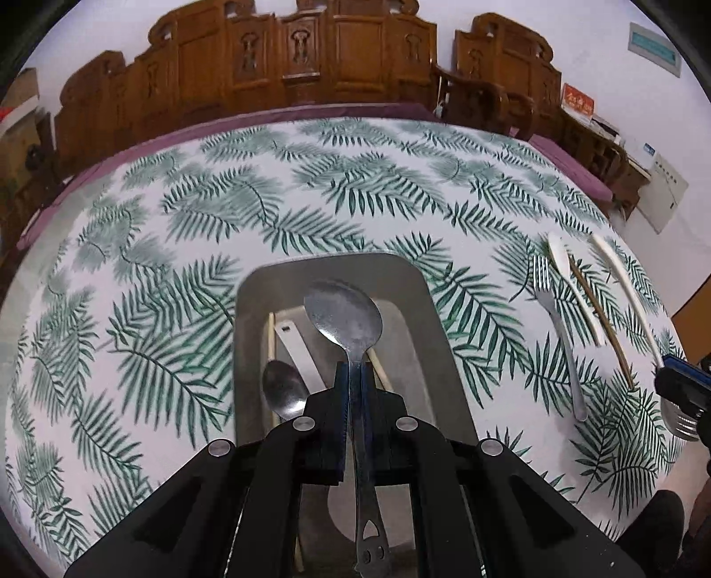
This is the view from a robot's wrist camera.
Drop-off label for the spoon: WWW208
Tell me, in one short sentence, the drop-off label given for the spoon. The drop-off label for the spoon is WWW208.
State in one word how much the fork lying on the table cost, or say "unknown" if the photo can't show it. Unknown
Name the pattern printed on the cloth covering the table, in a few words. Green palm-like leaves on white
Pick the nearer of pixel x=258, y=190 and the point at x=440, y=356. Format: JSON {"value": "point at x=440, y=356"}
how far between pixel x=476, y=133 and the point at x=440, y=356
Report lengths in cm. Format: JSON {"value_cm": 63.5}
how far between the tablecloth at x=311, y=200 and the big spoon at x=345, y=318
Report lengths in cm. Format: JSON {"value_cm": 21.4}
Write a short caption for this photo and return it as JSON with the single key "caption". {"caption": "A gripper holds a spoon above a tray of utensils on a covered table"}
